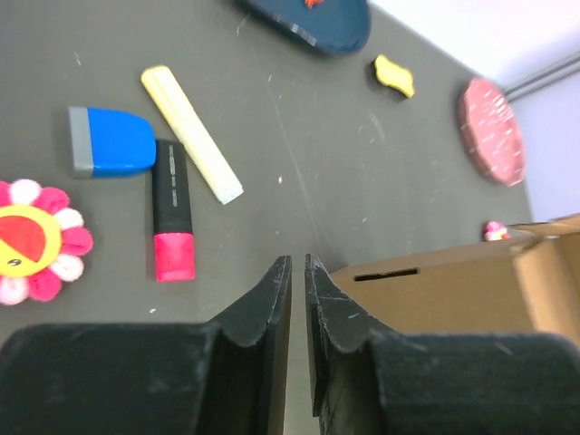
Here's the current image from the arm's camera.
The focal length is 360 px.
**Question:** lateral offset of the blue eraser at [113, 142] from the gripper fingers, in cm?
**Answer:** left 12.2

**Question:** gap between jaw tips and the box at [517, 285], in cm? Just the number.
**Answer:** 12.4

**Question:** Is the pink-and-black marker at [172, 213] less than 6 cm from where the fingers end? (yes/no)
**Answer:** No

**Question:** What is the current distance between the fingertips and the flower toy at [45, 239], in cm? Just the number.
**Answer:** 15.2

**Question:** If the gripper moves 20 cm in the direction it points, is it still short of the blue eraser at [113, 142], or not? (yes/no)
**Answer:** No

